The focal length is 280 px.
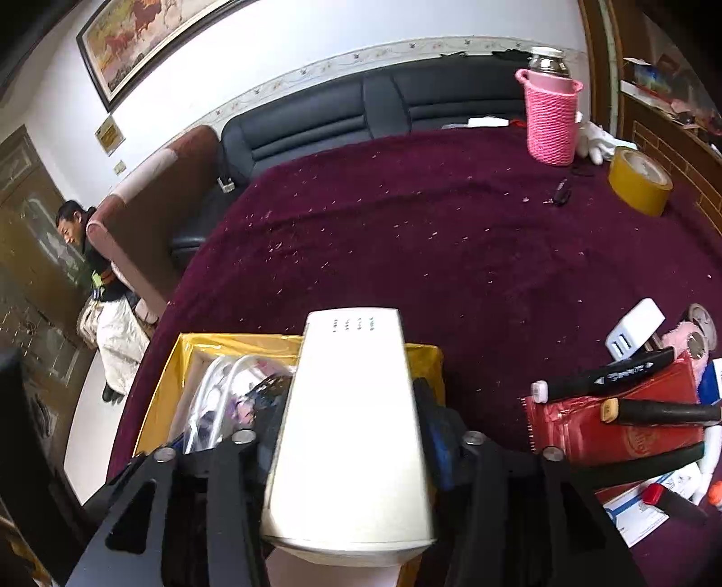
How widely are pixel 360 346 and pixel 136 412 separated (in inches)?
11.90

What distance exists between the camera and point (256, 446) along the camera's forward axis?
0.074 metres

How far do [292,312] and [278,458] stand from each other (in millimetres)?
196

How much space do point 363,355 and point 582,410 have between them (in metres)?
0.134

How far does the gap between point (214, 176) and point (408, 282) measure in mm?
1582

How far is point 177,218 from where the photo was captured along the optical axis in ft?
3.632

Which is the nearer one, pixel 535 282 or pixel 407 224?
pixel 535 282

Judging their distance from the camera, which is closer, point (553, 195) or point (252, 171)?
point (553, 195)

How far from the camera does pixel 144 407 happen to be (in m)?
0.232

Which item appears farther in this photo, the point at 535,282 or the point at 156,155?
the point at 156,155

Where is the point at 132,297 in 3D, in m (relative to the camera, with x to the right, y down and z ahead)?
(-1.236, -0.079, 1.153)

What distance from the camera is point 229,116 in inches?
49.11

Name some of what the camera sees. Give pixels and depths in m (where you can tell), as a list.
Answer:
- white charger (634,332)
- red packet (609,434)
- pink knitted bottle (553,120): 0.237 m
- clear case (230,389)
- maroon cloth (429,235): 0.268 m

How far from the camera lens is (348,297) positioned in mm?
249

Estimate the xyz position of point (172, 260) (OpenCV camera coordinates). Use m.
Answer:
(-0.891, -0.248, 1.108)

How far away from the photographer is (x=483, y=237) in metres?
0.247

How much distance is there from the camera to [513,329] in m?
0.185

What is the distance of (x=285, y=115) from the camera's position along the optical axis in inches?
42.32
